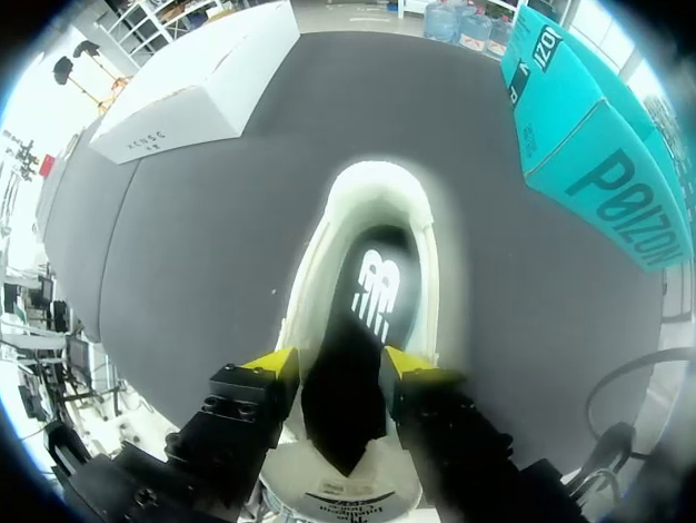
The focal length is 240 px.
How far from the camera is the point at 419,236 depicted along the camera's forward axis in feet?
0.388

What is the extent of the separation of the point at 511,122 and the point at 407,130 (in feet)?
0.529

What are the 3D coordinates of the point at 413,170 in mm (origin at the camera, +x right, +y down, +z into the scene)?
(65, -90, 217)

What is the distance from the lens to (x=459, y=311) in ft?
0.626

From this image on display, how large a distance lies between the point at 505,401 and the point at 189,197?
43.3 centimetres

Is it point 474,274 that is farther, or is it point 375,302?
point 474,274

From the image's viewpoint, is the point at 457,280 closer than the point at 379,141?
Yes

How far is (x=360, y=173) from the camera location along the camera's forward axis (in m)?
0.099

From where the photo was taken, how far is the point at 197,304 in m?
0.217

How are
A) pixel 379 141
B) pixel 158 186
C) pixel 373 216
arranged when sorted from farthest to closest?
pixel 158 186 → pixel 379 141 → pixel 373 216

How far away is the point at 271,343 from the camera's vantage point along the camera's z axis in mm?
203

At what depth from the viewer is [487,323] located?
0.186 metres

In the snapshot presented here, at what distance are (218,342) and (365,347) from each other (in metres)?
0.157

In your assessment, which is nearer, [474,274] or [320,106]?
[474,274]

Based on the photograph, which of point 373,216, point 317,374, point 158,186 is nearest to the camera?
point 373,216

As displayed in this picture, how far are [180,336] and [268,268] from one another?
0.144 m

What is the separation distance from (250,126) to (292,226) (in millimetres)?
162

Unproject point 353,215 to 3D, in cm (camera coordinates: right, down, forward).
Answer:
(0.3, -2.5, 12.7)

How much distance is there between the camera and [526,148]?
0.629 ft

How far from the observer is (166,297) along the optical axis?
0.223 meters

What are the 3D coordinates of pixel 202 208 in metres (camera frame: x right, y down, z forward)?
(-0.172, -0.063, 0.236)

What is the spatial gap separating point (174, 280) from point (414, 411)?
282 millimetres

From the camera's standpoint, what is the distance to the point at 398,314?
0.150 m
